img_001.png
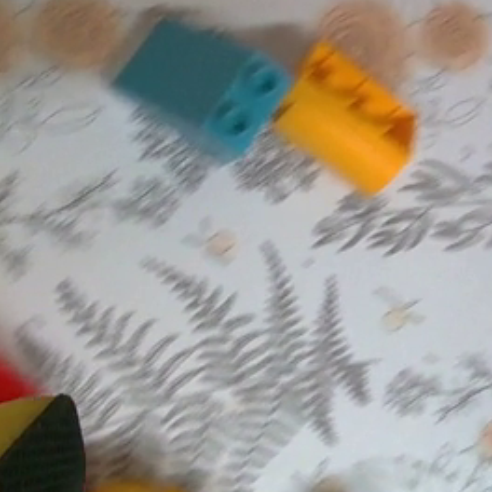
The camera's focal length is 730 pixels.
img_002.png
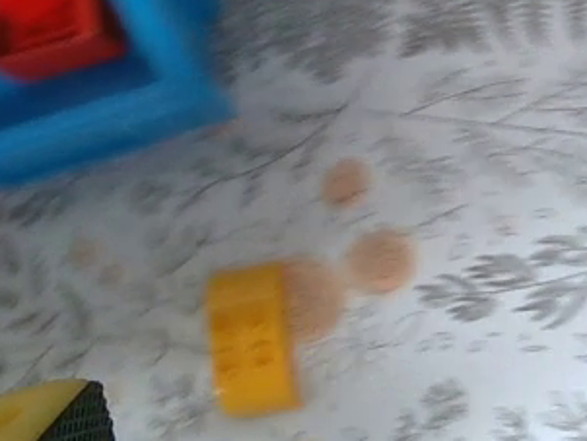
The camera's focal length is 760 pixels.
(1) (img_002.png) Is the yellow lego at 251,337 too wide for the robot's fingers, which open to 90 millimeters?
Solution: nope
